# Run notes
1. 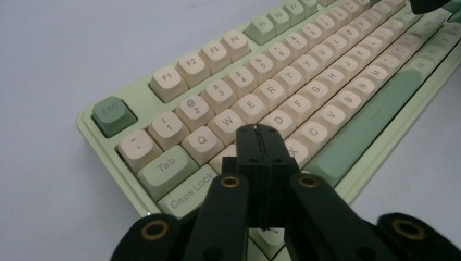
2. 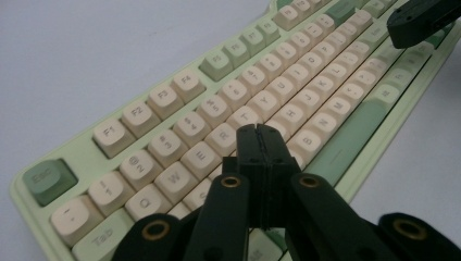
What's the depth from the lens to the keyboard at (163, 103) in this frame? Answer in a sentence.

It's 5.7 in away.

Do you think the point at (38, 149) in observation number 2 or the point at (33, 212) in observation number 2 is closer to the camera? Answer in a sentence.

The point at (33, 212) in observation number 2 is the nearer one.

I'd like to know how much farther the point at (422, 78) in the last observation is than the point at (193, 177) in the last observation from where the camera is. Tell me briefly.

by 2.1 in

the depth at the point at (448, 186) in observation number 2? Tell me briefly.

Close to 6.3 in.

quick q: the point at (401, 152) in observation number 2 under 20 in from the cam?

Yep

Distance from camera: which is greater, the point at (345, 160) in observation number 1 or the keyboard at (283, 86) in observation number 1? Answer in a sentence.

The keyboard at (283, 86) in observation number 1, it's more distant.

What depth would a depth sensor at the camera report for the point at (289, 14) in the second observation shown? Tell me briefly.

About 7.9 in from the camera.

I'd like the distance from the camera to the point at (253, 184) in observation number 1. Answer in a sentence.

It's roughly 3.0 in from the lens.

